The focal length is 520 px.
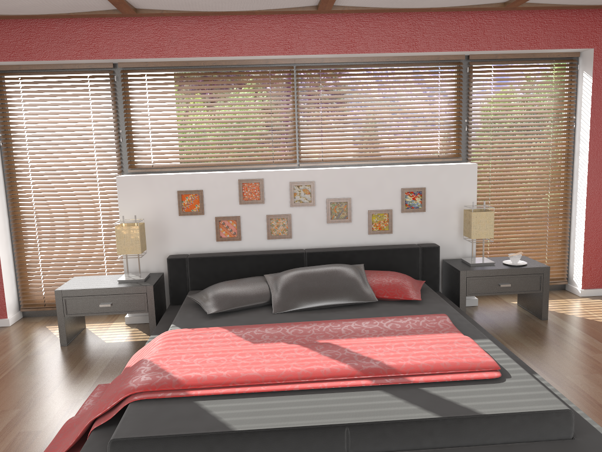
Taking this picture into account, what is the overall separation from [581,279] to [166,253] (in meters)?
3.58

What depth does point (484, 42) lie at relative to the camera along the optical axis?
13.8 ft

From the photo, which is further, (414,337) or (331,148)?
(331,148)

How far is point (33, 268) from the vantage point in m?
4.49

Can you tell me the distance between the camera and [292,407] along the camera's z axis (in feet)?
7.19

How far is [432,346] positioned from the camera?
2663 millimetres

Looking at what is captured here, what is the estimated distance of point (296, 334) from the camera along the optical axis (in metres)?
2.95

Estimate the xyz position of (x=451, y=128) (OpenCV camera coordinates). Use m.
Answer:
(1.29, -0.83, 4.47)

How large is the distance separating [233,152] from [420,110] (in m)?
1.63

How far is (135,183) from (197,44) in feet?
3.90

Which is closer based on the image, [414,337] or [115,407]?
[115,407]

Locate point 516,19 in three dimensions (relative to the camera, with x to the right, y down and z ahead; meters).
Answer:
(1.74, -1.66, 4.20)

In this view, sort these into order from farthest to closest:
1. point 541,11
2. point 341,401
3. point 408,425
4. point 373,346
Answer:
1. point 541,11
2. point 373,346
3. point 341,401
4. point 408,425

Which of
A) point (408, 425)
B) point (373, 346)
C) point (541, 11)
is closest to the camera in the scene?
point (408, 425)

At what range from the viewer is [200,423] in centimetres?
209

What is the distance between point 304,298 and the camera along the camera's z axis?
346 cm

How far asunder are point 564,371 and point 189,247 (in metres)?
2.80

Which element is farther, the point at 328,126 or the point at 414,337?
the point at 328,126

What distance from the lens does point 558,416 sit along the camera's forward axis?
6.88ft

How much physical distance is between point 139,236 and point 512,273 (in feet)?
9.25

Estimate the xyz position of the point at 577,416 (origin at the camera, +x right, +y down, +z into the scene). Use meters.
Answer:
(1.20, 0.83, 2.27)

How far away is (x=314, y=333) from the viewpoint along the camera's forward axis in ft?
9.72

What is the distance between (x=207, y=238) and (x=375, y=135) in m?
1.66
